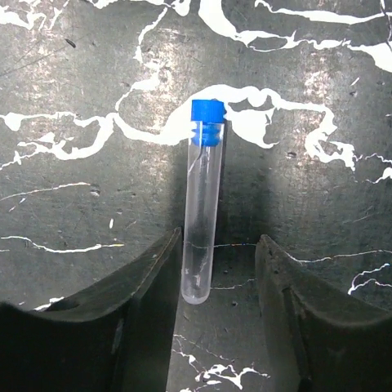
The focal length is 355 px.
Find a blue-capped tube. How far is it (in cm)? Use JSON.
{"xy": [203, 197], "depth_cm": 14.4}
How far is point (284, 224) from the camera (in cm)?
15.0
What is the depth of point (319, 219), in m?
0.15
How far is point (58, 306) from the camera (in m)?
0.08
